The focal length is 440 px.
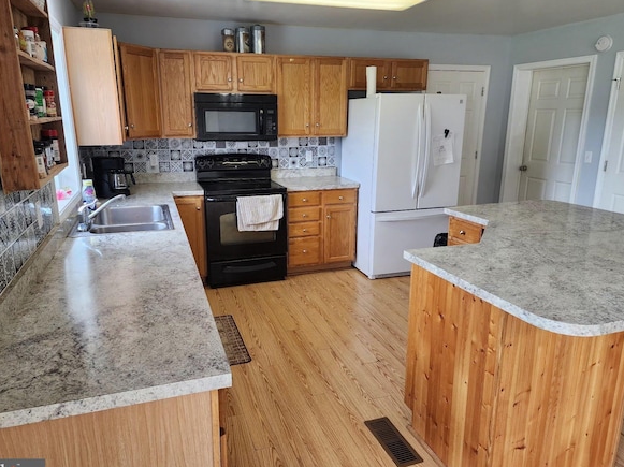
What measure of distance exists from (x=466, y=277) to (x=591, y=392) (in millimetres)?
699

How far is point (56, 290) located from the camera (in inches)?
63.4

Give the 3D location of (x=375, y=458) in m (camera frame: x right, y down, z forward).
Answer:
(0.28, 1.00, 1.96)

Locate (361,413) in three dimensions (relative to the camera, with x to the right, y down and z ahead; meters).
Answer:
(0.25, 0.92, 2.24)

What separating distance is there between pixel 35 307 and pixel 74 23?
9.38ft

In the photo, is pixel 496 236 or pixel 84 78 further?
pixel 84 78

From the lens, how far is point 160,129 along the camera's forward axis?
3677 mm

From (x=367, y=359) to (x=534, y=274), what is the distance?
1369mm

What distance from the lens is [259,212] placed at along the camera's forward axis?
12.2 feet

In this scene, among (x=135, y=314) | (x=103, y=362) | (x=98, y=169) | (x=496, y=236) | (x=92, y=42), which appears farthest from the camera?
(x=98, y=169)

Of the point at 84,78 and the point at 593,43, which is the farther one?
the point at 593,43

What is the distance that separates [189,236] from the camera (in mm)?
3697

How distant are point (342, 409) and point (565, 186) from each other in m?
3.49

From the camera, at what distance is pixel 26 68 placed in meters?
1.82

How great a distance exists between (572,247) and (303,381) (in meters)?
1.54

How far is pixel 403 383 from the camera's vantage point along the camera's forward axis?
8.20ft

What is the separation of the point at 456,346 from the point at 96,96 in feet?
8.95

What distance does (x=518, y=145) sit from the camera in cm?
490

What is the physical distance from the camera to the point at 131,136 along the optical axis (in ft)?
11.2

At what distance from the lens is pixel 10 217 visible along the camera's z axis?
5.02ft

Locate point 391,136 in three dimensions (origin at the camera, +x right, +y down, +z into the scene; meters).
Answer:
(0.67, -0.82, 3.73)

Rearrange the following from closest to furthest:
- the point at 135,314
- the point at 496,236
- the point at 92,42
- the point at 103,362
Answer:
the point at 103,362, the point at 135,314, the point at 496,236, the point at 92,42

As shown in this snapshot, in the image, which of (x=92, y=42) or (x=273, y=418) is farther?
(x=92, y=42)
